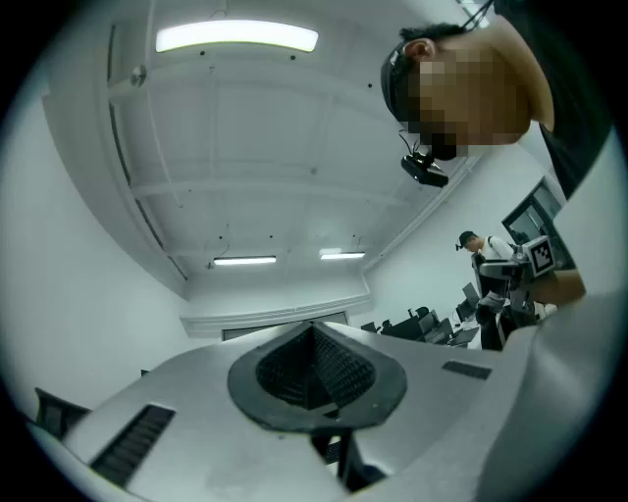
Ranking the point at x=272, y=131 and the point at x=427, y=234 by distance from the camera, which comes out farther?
The point at x=427, y=234
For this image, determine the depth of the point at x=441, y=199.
Around 2.49 m
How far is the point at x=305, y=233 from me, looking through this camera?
Around 3.44 m
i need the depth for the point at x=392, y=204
Around 3.13 m
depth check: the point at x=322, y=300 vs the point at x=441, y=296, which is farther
The point at x=322, y=300
